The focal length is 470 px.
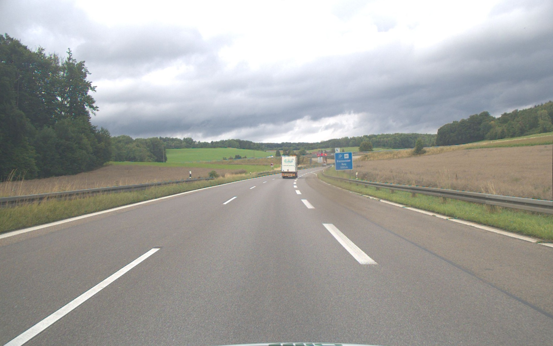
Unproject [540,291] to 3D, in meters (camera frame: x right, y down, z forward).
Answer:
(3.38, 1.51, 6.06)

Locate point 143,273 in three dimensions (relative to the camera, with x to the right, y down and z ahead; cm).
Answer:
(-204, 146, 688)

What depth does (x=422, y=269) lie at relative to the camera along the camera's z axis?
24.5ft

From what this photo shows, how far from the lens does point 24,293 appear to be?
5.71 meters

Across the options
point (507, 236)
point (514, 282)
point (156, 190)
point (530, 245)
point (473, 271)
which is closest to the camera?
point (514, 282)

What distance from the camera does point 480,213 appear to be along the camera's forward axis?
1479 cm

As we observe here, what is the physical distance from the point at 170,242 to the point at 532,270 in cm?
677

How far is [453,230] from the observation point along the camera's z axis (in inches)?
478

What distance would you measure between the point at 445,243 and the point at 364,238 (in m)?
1.85

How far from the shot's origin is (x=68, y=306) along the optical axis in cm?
518

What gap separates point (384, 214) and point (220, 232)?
23.1 ft

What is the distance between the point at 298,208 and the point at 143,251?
11.1 m

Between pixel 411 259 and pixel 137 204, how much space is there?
49.3 ft

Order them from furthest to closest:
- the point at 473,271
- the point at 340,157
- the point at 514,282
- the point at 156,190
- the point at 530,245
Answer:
the point at 340,157 → the point at 156,190 → the point at 530,245 → the point at 473,271 → the point at 514,282

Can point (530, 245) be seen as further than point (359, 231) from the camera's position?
No

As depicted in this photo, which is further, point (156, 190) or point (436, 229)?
point (156, 190)

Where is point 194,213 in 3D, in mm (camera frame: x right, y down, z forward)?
(-3068, 1457, 16508)

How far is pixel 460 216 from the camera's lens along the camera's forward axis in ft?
50.1

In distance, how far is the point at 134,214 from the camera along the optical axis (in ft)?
52.2

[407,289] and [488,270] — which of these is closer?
[407,289]

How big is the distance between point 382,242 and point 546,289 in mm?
4303

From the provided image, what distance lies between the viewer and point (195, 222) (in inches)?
540

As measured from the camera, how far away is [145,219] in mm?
14307
